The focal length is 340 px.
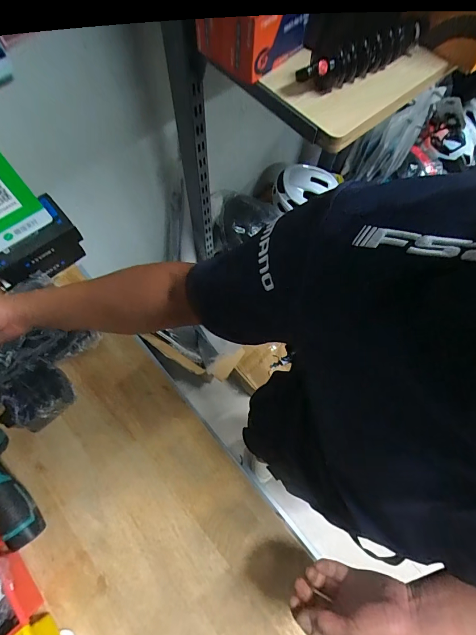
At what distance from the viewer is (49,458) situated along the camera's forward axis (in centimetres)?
57.7

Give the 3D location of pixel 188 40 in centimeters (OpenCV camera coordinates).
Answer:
(-6.6, -36.6, 45.1)

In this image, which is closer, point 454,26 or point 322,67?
point 322,67

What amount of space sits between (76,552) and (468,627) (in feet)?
1.721

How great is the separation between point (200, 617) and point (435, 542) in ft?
1.300

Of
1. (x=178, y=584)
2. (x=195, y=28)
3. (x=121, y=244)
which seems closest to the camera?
(x=195, y=28)

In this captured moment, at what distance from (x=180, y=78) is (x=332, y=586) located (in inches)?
30.27

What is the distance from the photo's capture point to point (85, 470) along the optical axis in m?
0.575

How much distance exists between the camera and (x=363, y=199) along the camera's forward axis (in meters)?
0.245

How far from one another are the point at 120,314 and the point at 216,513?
36.1 centimetres

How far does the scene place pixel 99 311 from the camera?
1.490 feet

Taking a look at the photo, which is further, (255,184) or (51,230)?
(255,184)

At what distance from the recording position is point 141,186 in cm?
85.1

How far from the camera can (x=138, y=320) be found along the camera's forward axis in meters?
0.460

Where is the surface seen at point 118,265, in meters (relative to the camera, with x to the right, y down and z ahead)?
(-0.375, -0.163, 1.068)

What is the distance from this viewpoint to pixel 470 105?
1154mm

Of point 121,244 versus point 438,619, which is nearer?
point 438,619

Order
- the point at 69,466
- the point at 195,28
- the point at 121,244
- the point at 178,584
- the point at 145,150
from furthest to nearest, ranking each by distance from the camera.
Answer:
the point at 121,244
the point at 145,150
the point at 69,466
the point at 178,584
the point at 195,28

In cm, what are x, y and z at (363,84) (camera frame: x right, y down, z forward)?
(16.3, -30.2, 44.2)

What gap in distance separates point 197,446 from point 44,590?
0.299m

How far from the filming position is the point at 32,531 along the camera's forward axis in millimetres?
508

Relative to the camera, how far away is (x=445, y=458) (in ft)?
0.769

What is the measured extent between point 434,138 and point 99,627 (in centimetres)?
143.2
